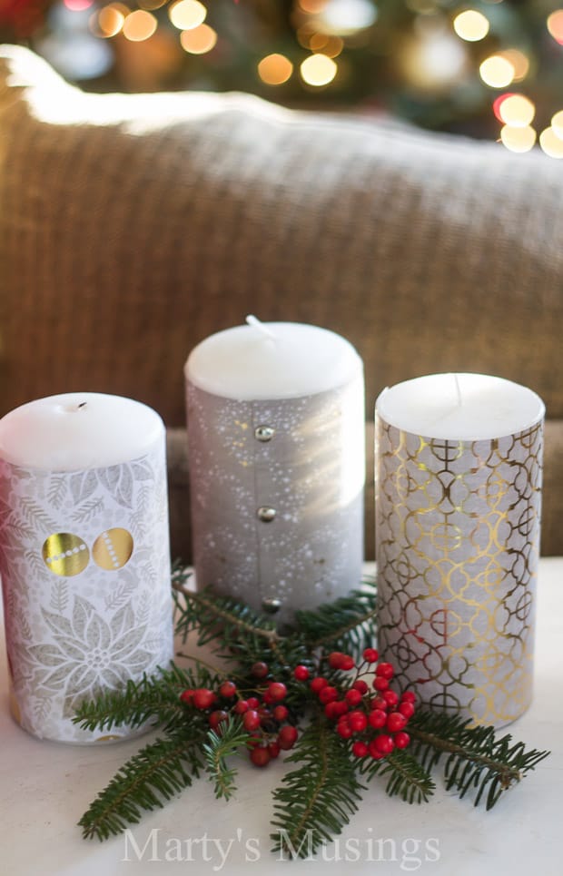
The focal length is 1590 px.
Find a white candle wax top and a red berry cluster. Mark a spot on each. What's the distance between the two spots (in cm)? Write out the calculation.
White candle wax top: pixel (271, 360), depth ≈ 72.6 cm
Red berry cluster: pixel (364, 704), depth ≈ 68.1 cm
Difference across the image ≈ 15.5 cm
Depth difference = 72.6 - 68.1 = 4.5 cm
Straight-line distance = sqrt(difference across the image^2 + depth difference^2) = sqrt(15.5^2 + 4.5^2) = 16.1 cm
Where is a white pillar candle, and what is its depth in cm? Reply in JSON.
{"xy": [460, 540], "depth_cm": 66.0}
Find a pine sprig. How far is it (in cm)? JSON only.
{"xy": [470, 755], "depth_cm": 66.2}
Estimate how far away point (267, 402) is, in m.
0.712
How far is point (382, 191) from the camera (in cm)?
96.7
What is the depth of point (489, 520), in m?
0.658
